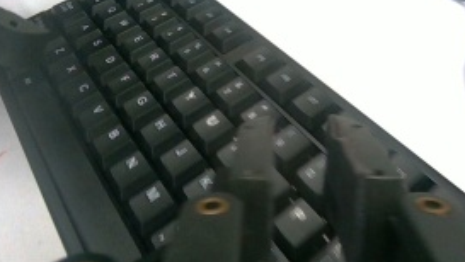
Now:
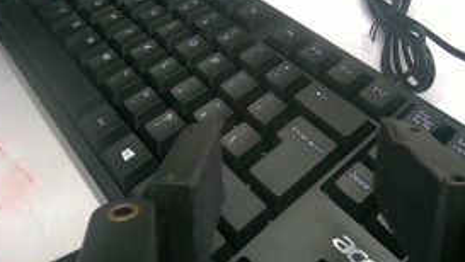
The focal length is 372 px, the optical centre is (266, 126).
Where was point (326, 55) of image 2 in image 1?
[455, 216]
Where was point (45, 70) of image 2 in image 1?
[74, 208]
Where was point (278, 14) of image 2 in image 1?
[376, 131]
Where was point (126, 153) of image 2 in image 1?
out of view
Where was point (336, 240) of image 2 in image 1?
out of view
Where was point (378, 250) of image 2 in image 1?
out of view
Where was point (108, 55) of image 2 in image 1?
[154, 191]
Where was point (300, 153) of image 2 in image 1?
out of view
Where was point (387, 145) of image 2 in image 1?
on the gripper
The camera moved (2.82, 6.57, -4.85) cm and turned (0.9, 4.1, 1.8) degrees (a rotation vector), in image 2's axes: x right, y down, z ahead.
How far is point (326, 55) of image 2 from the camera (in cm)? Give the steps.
In image 1: (455, 216)
Lens distortion: small
Without the rotation = (455, 216) rotated by (-0.9, -4.1, -1.8) degrees = (426, 214)
Disparity in y = 214 − 55 = 159 px
Pixels from centre = 214 − 126 = 88 px
Depth = (focal length × move down − pixels from centre × move ahead) ÷ disparity = (372 × 6.57 − 88 × (-4.85)) ÷ 159 = (2444.04 − (-426.8)) ÷ 159 = 2870.84 ÷ 159 = 18.1 cm
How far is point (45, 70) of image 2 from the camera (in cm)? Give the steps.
In image 1: (74, 208)
Lens distortion: small
Without the rotation = (74, 208) rotated by (-0.9, -4.1, -1.8) degrees = (41, 224)
Disparity in y = 224 − 70 = 154 px
Pixels from centre = 224 − 126 = 98 px
Depth = (focal length × move down − pixels from centre × move ahead) ÷ disparity = (372 × 6.57 − 98 × (-4.85)) ÷ 154 = (2444.04 − (-475.3)) ÷ 154 = 2919.34 ÷ 154 = 19.0 cm
